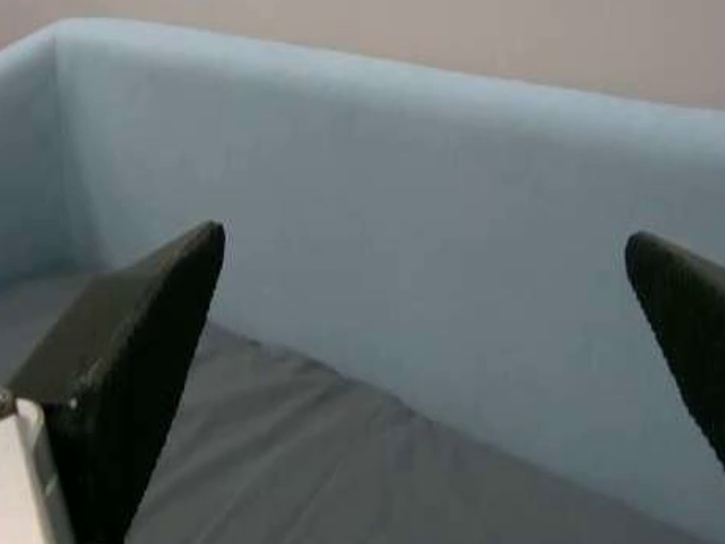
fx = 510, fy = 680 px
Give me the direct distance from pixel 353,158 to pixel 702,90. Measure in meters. Estimated: 0.476 m.
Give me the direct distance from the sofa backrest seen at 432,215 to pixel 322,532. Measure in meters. Estimated: 0.338 m.
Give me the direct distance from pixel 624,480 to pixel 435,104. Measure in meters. Estimated: 0.447 m.
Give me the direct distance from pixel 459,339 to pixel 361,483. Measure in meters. Estimated: 0.201 m.
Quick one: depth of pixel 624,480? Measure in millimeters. 657 mm.
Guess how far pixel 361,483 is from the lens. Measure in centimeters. Approximately 66.8 cm.
